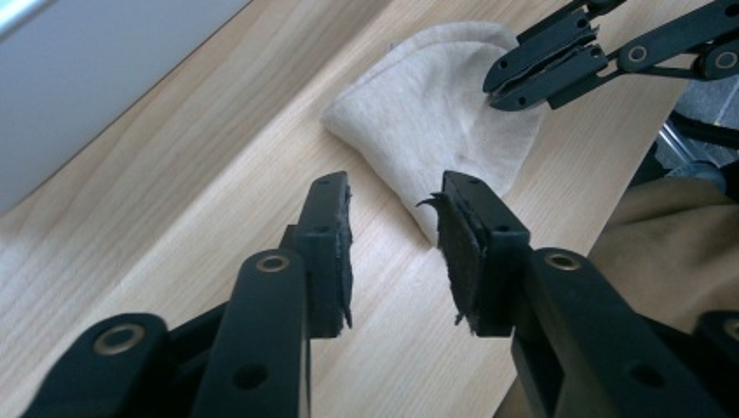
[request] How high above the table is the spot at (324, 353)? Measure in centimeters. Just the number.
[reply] 0.0
